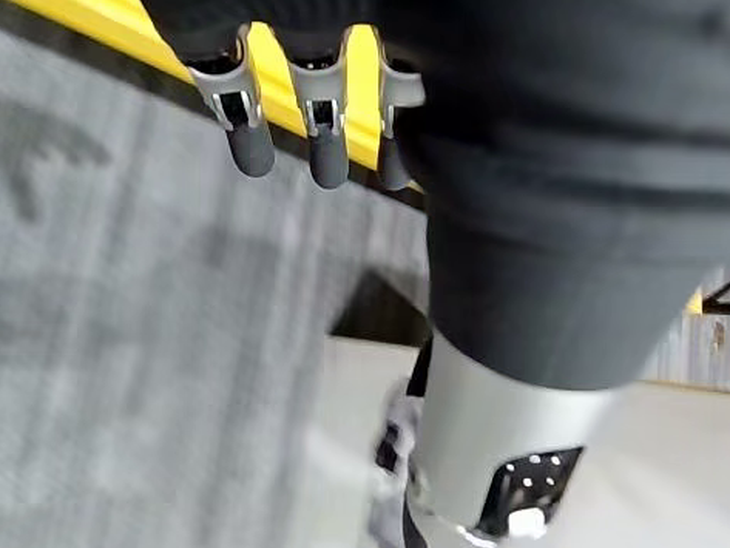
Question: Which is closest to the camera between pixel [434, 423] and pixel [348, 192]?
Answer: Pixel [434, 423].

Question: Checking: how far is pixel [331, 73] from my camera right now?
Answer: It's 12.1 centimeters away.

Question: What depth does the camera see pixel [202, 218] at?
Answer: I'd estimate 55.7 centimeters.

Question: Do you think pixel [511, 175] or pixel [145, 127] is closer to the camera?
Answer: Closer: pixel [511, 175]

